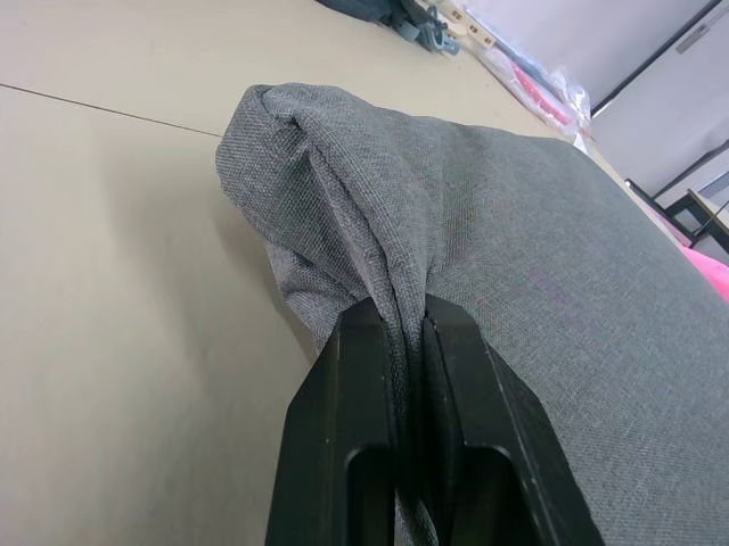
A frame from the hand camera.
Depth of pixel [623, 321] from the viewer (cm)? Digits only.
13.6
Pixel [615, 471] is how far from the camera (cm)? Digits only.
9.9
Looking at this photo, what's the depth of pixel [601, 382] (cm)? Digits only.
11.3
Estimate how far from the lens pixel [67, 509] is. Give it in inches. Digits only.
3.4
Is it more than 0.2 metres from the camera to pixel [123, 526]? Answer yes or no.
No
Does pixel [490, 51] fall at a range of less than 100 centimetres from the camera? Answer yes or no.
Yes
